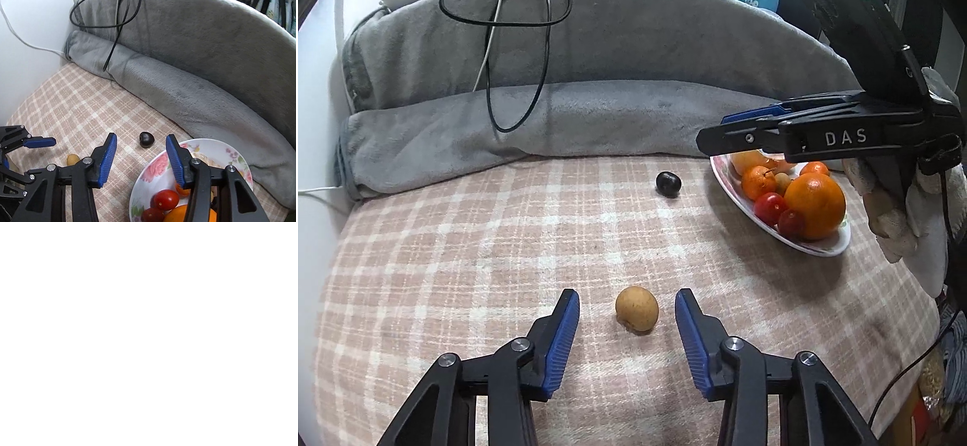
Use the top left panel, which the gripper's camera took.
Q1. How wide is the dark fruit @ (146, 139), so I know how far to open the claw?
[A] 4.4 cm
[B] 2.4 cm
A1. [B] 2.4 cm

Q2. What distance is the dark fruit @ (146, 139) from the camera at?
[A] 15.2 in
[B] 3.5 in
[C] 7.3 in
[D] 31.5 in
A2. [C] 7.3 in

